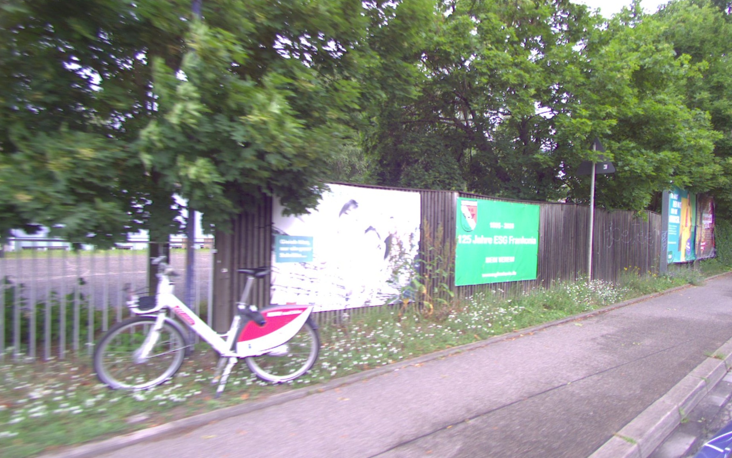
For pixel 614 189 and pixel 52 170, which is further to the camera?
pixel 614 189

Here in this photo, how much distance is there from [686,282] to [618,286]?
3.82 m

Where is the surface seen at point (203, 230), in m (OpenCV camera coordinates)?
(-1.63, 0.02, 4.32)

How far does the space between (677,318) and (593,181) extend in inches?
181

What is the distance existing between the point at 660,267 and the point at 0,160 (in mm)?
15066

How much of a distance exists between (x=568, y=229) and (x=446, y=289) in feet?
15.9

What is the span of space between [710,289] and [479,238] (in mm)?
7513

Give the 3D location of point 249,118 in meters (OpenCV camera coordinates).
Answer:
(-0.96, -0.88, 3.53)

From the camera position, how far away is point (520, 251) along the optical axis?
833cm

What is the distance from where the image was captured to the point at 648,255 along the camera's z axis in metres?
11.7

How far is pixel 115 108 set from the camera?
158 inches

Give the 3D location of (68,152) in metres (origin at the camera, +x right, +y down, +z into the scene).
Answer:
(-2.43, -0.60, 3.54)

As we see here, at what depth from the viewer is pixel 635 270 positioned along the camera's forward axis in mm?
11219

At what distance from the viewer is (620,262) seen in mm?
10839

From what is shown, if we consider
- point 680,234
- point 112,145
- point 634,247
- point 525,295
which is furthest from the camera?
point 680,234

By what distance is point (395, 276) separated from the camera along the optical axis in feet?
19.5

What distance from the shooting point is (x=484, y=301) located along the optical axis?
680 centimetres

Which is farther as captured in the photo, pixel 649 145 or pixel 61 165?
pixel 649 145

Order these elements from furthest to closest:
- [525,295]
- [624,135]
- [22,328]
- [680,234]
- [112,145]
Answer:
1. [680,234]
2. [624,135]
3. [525,295]
4. [22,328]
5. [112,145]

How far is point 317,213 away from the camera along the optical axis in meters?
5.69

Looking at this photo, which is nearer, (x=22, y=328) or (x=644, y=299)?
(x=22, y=328)

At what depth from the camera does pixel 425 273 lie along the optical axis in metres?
6.81

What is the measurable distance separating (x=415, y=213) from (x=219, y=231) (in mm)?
3106
